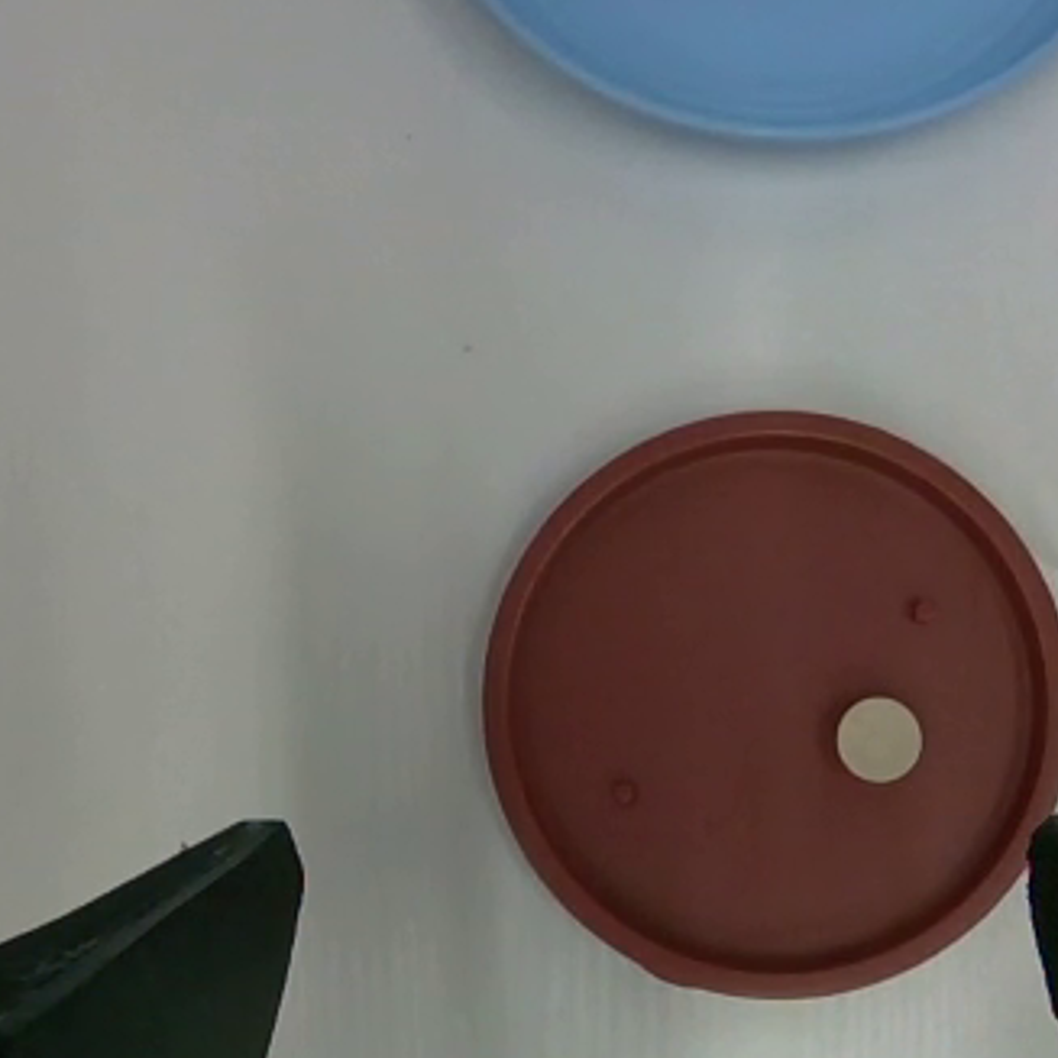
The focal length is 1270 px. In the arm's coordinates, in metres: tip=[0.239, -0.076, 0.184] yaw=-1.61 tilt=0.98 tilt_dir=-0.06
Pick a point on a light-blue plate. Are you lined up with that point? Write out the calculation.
Light-blue plate: at (774, 24)
Where the gripper would land if lowered vertically: (642, 838)
Offset right in the picture ≈ 0.035 m
Offset up in the picture ≈ 0.212 m
Picture right, in the arm's axes = (cos(yaw), sin(yaw)) = (cos(-1.61), sin(-1.61)) = (-0.039, -0.999)
Picture up, in the arm's axes = (-sin(yaw), cos(yaw)) = (0.999, -0.039)
Move = offset right · picture right + offset up · picture up = 0.035 · (-0.039, -0.999) + 0.212 · (0.999, -0.039) = (0.210, -0.043) m
New position = tip + move = (0.239, -0.076) + (0.210, -0.043) = (0.449, -0.119) m
Length of the move = √(0.210² + (-0.043)²) = 0.214 m
Lined up (within 0.02 m)? 0.214 ≥ 0.02, so no
